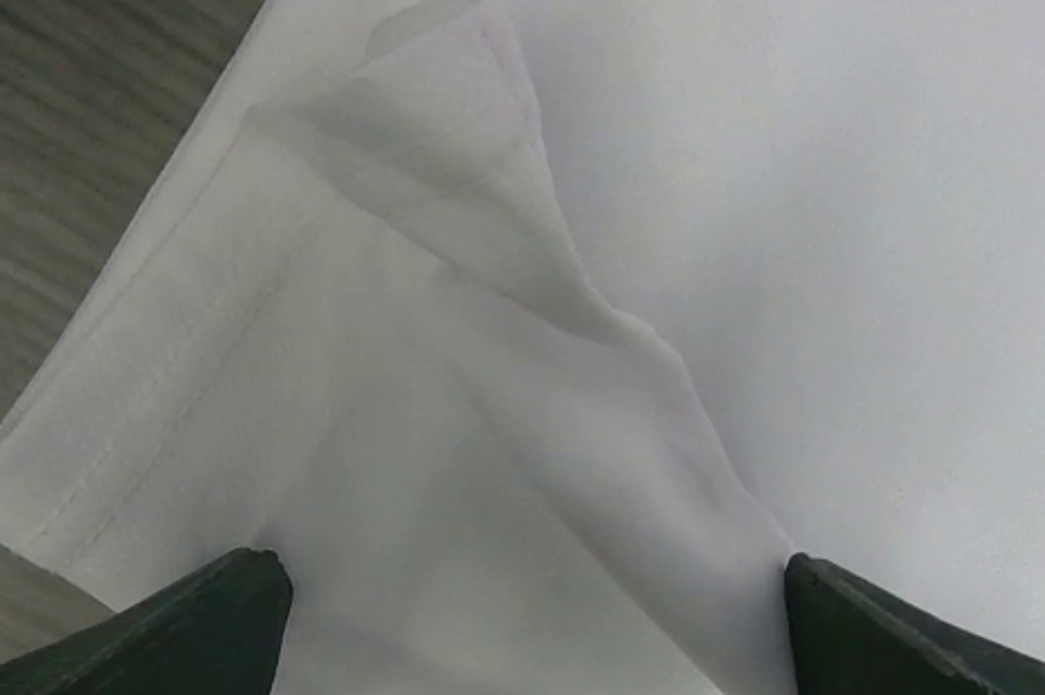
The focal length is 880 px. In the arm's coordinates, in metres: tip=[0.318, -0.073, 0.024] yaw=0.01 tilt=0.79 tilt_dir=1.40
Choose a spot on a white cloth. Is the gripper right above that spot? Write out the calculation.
White cloth: at (921, 190)
Where the gripper would land: (520, 569)
Offset right in the picture ≈ 0.076 m
Offset up in the picture ≈ 0.070 m
Picture right, in the arm's axes = (cos(yaw), sin(yaw)) = (cos(0.01), sin(0.01)) = (1.000, 0.010)
Picture up, in the arm's axes = (-sin(yaw), cos(yaw)) = (-0.010, 1.000)
Move = offset right * picture right + offset up * picture up = 0.076 * (1.000, 0.010) + 0.070 * (-0.010, 1.000) = (0.075, 0.071) m
New position = tip + move = (0.318, -0.073) + (0.075, 0.071) = (0.393, -0.002) m
Distance to move = sqrt(0.075^2 + 0.071^2) = 0.103 m
Lined up (within 0.02 m)? 0.103 >= 0.02, so no
